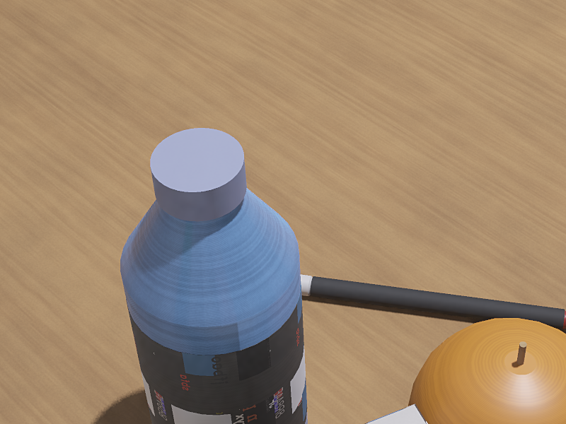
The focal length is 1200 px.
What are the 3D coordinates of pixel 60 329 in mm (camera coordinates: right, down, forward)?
(-98, 52, 531)

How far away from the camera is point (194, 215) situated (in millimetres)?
379

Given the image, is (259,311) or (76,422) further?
(76,422)

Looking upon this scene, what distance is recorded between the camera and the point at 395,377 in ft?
1.657

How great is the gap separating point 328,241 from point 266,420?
0.461ft

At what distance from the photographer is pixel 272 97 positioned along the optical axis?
637 millimetres

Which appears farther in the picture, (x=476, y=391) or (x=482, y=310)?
(x=482, y=310)

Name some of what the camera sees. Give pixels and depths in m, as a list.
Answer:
- bottle (214, 292): 0.390 m

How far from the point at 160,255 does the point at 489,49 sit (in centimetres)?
32.3

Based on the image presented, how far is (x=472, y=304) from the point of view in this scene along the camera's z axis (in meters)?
0.520

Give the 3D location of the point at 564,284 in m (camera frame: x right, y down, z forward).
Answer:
(0.126, 0.032, 0.537)

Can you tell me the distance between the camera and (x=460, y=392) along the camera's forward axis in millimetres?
420

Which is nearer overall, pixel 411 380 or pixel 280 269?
pixel 280 269

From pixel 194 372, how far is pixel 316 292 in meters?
0.130

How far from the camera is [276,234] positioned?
404 mm

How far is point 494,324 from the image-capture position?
1.447 feet

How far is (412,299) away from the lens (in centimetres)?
52.4
